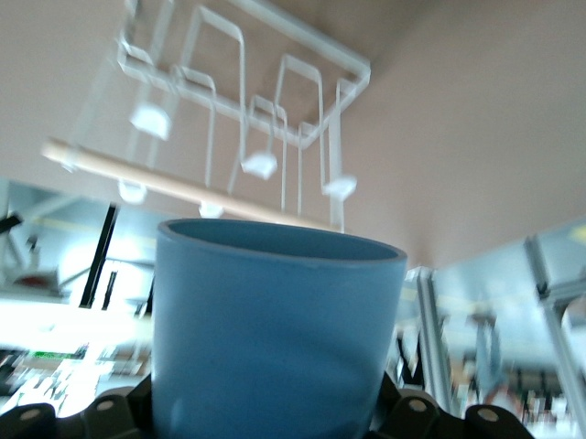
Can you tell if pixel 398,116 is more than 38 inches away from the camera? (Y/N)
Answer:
N
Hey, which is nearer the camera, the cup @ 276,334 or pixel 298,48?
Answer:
cup @ 276,334
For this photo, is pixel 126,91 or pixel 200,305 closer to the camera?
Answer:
pixel 200,305
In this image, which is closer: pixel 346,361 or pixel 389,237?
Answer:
pixel 346,361
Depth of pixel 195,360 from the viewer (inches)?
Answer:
3.3
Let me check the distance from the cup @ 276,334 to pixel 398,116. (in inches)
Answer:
15.8
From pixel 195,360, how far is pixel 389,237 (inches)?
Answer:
27.3
